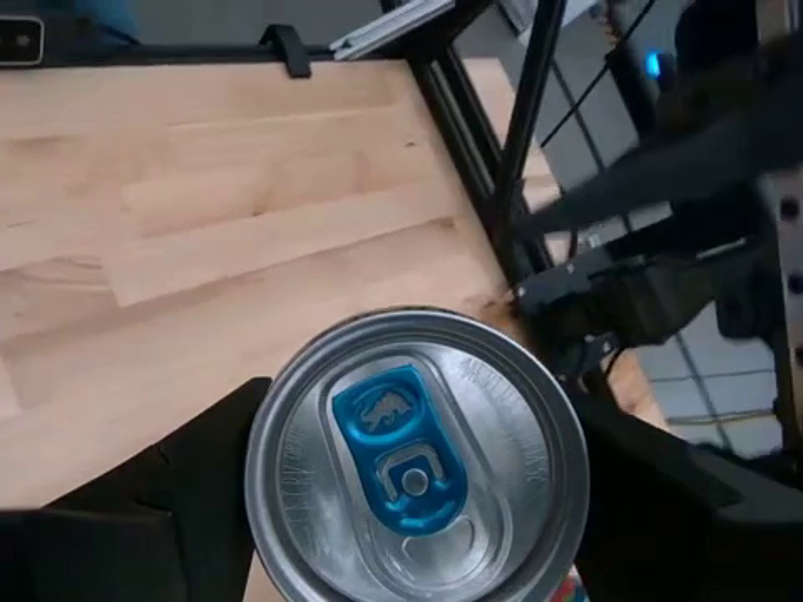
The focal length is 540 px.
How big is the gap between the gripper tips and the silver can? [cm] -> 3.0 cm in a straight line.
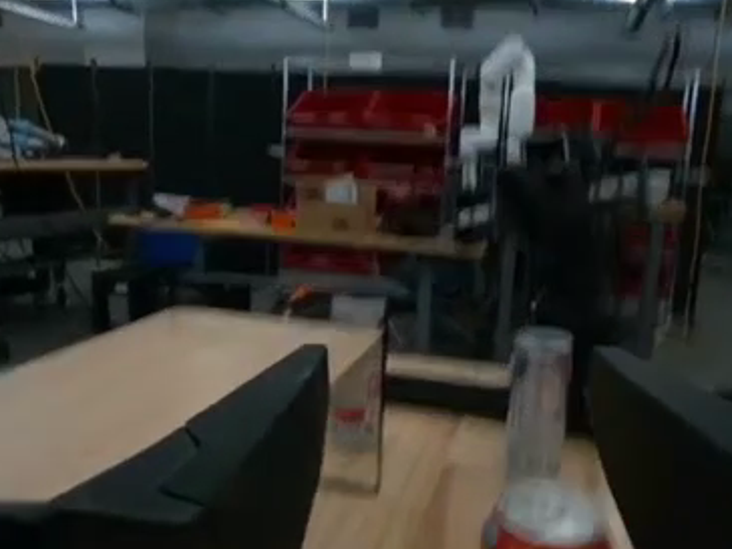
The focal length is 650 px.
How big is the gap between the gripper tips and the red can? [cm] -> 23.2 cm in a straight line.
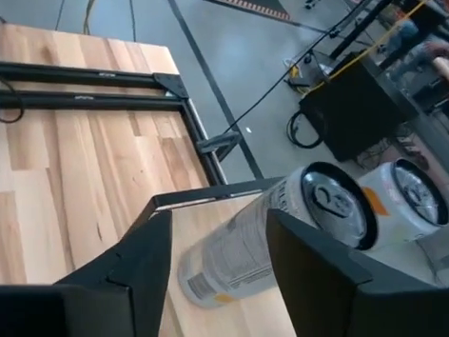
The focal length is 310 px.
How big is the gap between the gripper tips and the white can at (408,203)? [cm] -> 16.3 cm in a straight line.
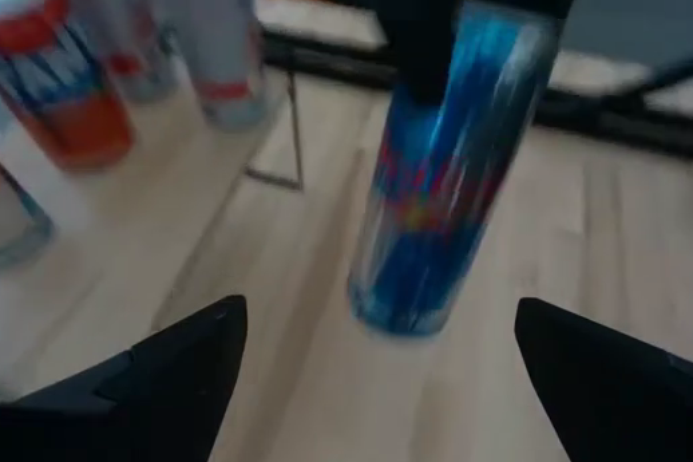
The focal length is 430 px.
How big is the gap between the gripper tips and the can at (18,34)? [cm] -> 25.9 cm in a straight line.
